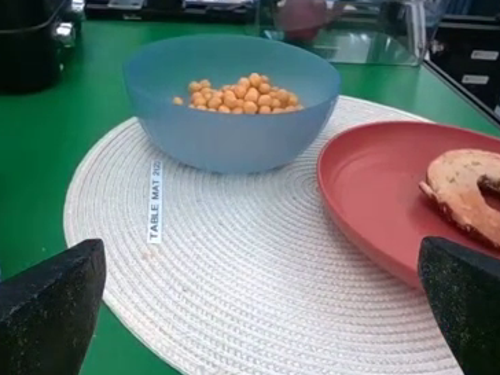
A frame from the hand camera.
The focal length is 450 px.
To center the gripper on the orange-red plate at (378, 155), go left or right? Right
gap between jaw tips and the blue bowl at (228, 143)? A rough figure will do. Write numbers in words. Twenty centimetres
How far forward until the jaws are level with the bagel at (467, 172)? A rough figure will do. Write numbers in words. Twenty-one centimetres
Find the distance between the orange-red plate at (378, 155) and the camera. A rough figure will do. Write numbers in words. Thirty-six centimetres
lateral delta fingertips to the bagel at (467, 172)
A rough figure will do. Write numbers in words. Seventeen centimetres to the right
